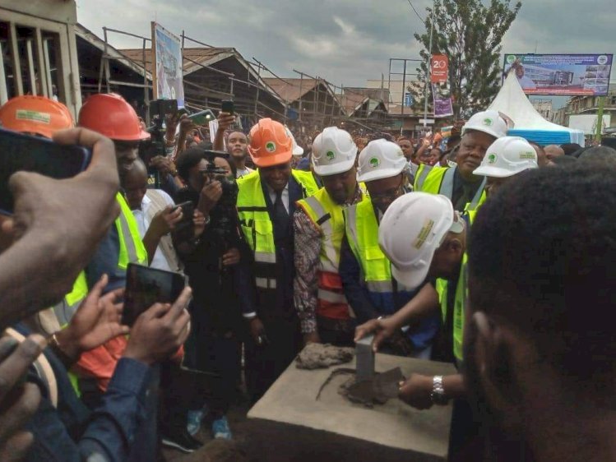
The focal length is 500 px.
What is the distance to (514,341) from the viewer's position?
2.65 ft

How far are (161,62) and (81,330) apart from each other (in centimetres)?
423

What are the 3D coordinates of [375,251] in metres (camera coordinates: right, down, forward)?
(0.35, 0.11, 2.65)

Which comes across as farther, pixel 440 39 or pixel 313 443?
pixel 440 39

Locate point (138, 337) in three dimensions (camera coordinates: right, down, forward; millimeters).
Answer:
(-457, 287, 1358)

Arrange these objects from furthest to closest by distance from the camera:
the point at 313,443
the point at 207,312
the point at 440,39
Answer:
the point at 440,39
the point at 207,312
the point at 313,443

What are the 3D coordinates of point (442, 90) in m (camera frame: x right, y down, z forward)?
(6.06, -6.37, 22.79)

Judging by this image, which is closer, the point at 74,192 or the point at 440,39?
the point at 74,192

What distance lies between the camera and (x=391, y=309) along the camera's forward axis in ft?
8.59

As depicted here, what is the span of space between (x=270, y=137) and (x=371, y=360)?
6.61 feet

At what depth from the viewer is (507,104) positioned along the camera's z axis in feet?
48.5

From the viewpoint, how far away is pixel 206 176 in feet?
11.2

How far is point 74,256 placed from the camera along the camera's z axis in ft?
2.53

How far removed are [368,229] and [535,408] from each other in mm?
1946

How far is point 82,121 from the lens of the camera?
2.68 meters

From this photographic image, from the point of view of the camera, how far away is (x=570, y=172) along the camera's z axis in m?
0.81

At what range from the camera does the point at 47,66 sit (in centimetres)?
401

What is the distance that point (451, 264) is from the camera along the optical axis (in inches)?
79.1

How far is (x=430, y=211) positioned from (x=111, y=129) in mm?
1702

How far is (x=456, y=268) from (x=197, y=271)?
2004mm

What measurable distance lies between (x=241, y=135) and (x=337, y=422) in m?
3.89

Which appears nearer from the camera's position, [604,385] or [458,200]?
[604,385]

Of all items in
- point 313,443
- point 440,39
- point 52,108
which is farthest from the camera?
point 440,39
